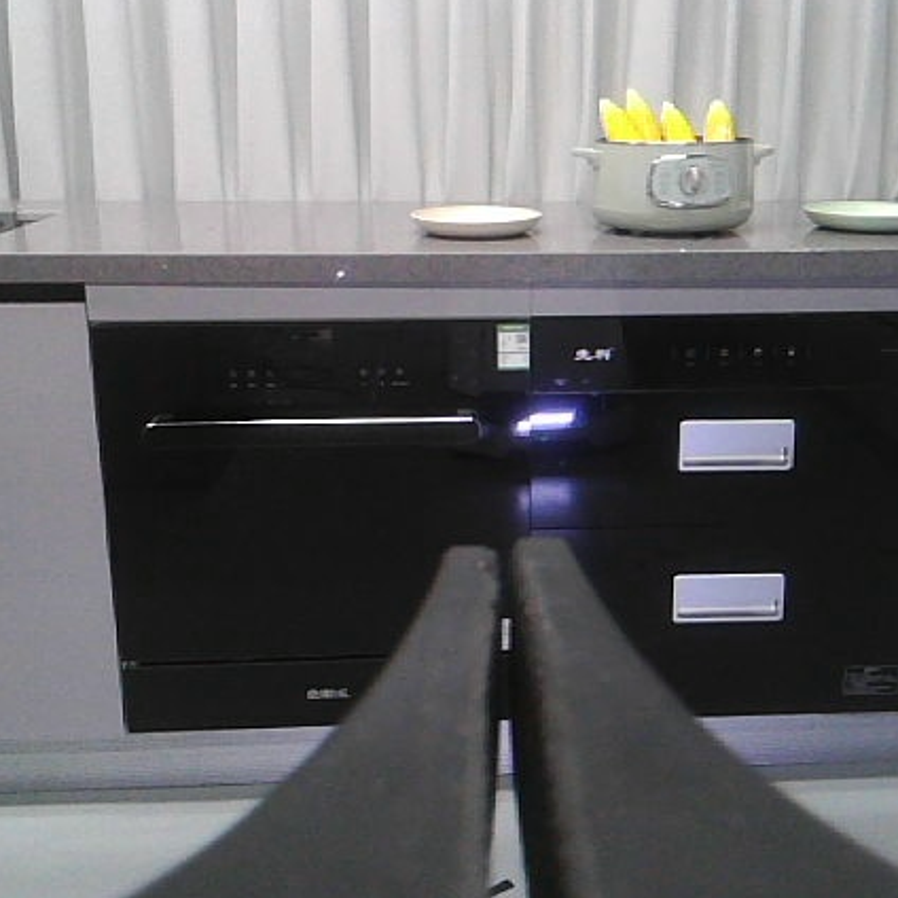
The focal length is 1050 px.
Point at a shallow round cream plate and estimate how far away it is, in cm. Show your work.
Position in the image: (462, 219)
Edges: (418, 222), (536, 222)
Size in pixels = 536 - 418 = 118 px
True size ≈ 17.2 cm
Depth = focal length × true size / size in pixels = 1050 × 17.2 / 118 = 153.1 cm
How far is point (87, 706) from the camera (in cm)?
148.8
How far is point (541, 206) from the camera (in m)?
1.93
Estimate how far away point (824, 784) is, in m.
1.62
